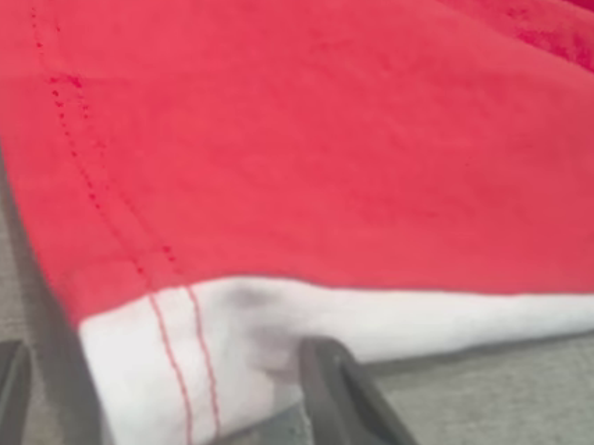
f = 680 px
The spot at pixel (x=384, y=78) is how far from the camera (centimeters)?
16.0

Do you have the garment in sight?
Yes

